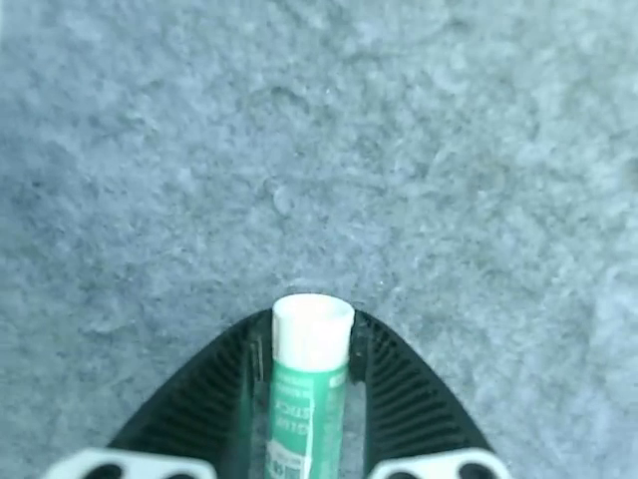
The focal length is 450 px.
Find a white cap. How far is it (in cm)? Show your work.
Position in the image: (312, 334)
Endpoints: (273, 328), (349, 336)
Size in the image = √((349 - 273)² + (336 - 328)²) = 76 px
Physical size ≈ 1.9 cm
Depth = focal length · physical size / size in the image = 450 · 1.9 / 76 = 11.2 cm
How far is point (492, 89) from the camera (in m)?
0.108
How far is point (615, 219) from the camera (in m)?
0.117
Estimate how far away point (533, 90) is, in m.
0.108
